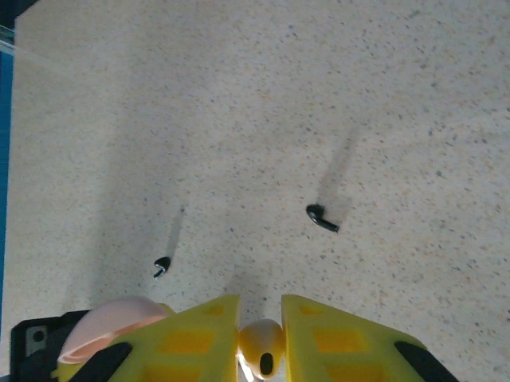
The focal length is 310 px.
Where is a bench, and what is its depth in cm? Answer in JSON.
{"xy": [398, 95], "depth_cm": 24.5}
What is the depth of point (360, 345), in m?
0.067
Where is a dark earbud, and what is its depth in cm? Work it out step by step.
Position in the image: (322, 219)
Edges: (311, 205), (331, 231)
Size in pixels = √((331 − 311)² + (231 − 205)²) = 33 px
Real size ≈ 2.7 cm
Distance = focal length × real size ÷ size in pixels = 310 × 2.7 ÷ 33 = 25.4 cm
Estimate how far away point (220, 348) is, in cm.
6.1
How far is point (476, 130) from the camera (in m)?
0.217
